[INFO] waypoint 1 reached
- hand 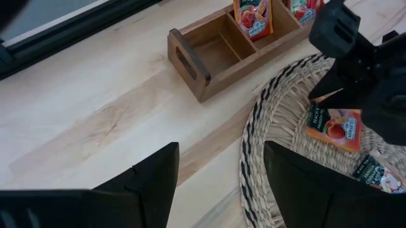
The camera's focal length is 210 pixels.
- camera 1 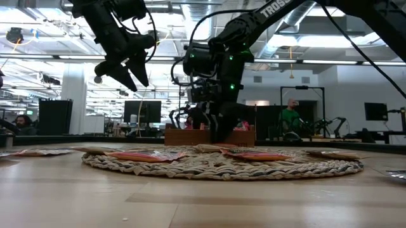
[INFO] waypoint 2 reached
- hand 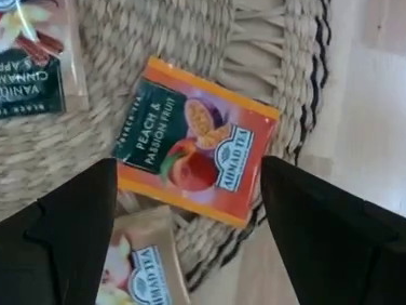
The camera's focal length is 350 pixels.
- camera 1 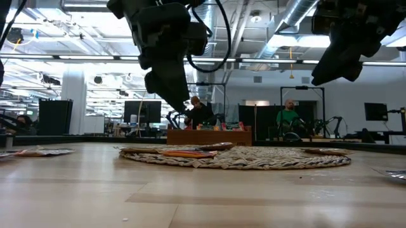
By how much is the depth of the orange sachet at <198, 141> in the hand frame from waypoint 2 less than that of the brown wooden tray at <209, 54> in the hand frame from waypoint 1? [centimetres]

10.1 cm

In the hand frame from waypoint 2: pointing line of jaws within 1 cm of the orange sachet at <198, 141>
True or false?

False

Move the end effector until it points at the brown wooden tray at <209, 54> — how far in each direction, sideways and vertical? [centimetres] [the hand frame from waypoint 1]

Left by 0.3 cm, up by 3.9 cm

